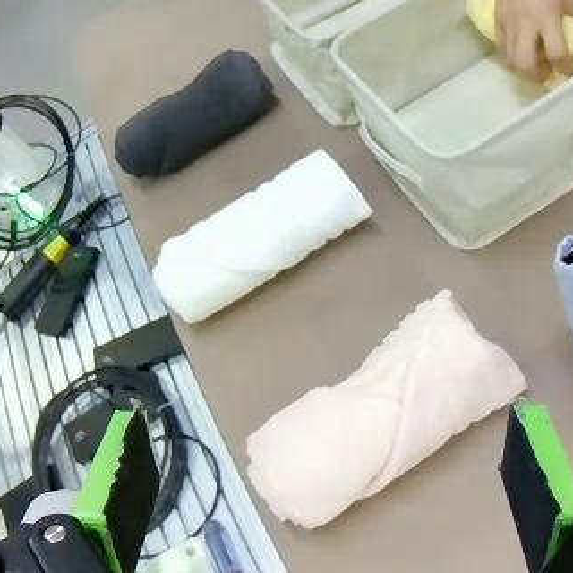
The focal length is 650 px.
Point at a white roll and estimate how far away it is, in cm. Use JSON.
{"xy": [260, 233], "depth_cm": 61.6}
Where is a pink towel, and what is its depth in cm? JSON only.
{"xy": [432, 380], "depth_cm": 47.4}
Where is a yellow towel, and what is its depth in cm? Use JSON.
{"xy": [480, 9], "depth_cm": 67.3}
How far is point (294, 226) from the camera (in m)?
0.62
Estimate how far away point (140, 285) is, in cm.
91.2
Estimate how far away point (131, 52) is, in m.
0.99
